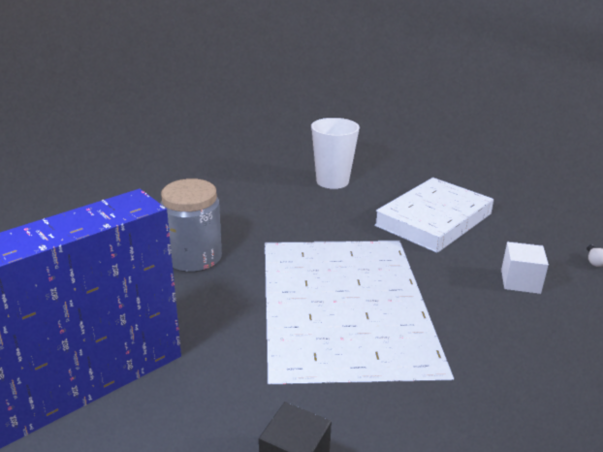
How much farther off is the book seen at (433,213) than the cube seen at (295,447)?
A. 35.2 inches
B. 16.7 inches
Answer: B
Report the depth value at the bulb seen at (597,256).
A. 52.5 inches
B. 35.0 inches
Answer: B
Judging from the image, how far is the cube seen at (295,447) from the book seen at (433,213)?
A. 20.6 inches
B. 45.2 inches
Answer: A
Give me the depth of pixel (342,148).
A. 108.4 inches
B. 41.7 inches
C. 67.2 inches
D. 174.8 inches
Answer: B
Figure out whether pixel (374,232) or pixel (177,70) is nearer the camera.
A. pixel (374,232)
B. pixel (177,70)
Answer: A
Relative to the camera, is pixel (146,444) farther off than the cup seen at (333,150)?
A. No
B. Yes
Answer: A
in the picture how much farther away pixel (175,106) is than pixel (31,386)
A. 53.7 inches
B. 35.0 inches
Answer: B
